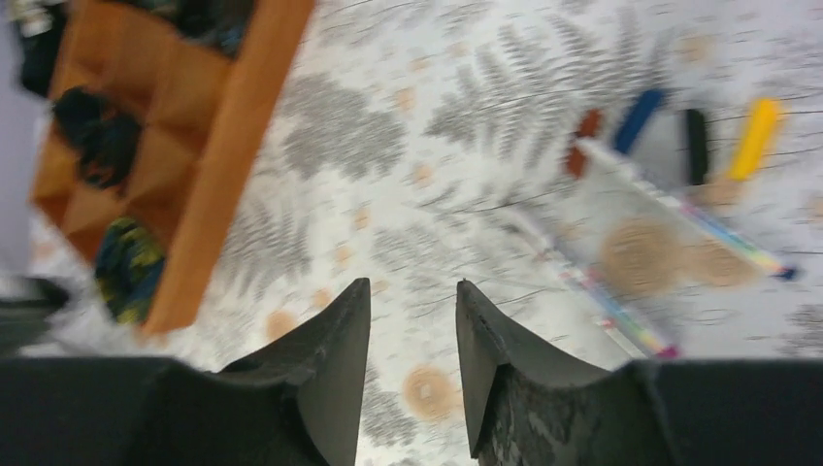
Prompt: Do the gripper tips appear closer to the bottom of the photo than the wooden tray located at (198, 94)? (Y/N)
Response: Y.

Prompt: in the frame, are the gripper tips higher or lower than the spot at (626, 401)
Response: Higher.

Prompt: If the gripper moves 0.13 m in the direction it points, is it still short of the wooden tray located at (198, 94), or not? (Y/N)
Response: Y.

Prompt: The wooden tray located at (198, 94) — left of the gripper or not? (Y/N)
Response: Y.

